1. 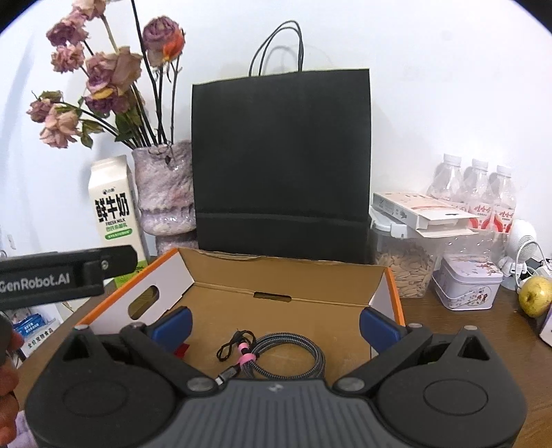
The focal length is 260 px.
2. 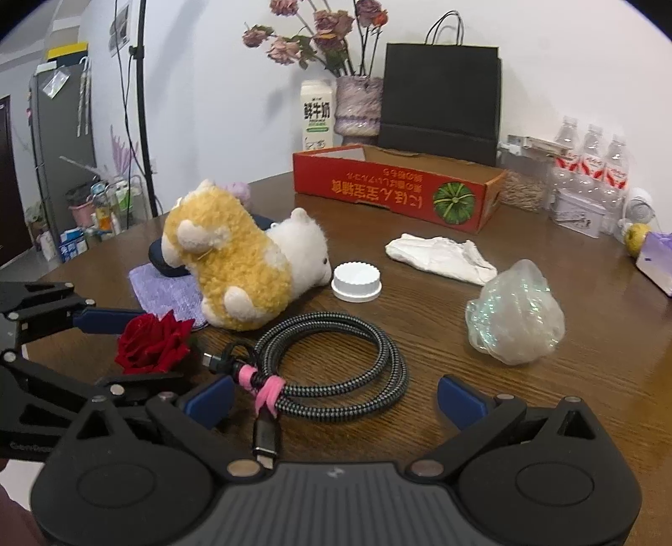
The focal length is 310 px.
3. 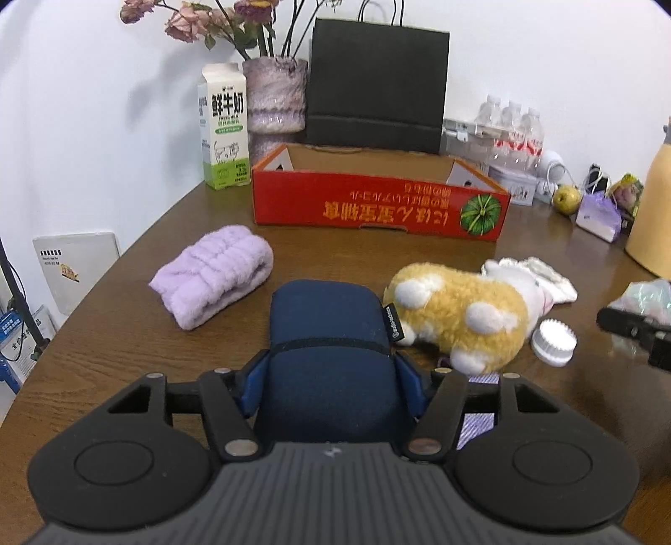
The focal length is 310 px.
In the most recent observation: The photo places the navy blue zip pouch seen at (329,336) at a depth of 14.0 cm.
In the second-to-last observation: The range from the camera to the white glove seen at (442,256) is 29.4 cm.
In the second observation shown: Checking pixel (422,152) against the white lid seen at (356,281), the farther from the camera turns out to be pixel (422,152).
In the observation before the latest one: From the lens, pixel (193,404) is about 9.4 cm away.
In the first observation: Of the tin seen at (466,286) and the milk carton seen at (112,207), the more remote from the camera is the milk carton.
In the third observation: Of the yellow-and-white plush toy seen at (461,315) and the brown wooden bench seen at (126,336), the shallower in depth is the yellow-and-white plush toy.
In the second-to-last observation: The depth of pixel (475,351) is 19.9 cm.
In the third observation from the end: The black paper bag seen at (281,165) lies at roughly 32.2 cm from the camera.
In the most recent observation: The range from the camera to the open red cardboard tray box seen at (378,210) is 36.6 cm.
